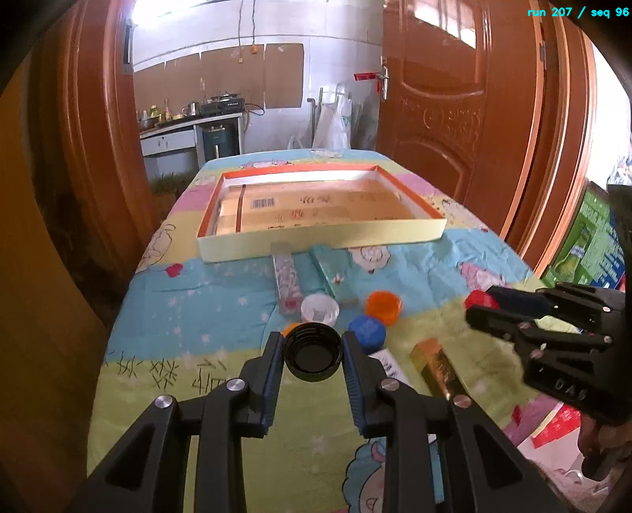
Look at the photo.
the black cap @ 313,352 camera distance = 11.2 cm
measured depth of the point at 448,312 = 19.8 cm
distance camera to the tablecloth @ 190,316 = 18.8 cm
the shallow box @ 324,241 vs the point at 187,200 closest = the shallow box @ 324,241
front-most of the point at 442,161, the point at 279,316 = the point at 279,316
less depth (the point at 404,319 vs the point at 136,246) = the point at 404,319
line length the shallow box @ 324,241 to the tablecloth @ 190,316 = 15.5 cm
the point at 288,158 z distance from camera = 57.9 cm
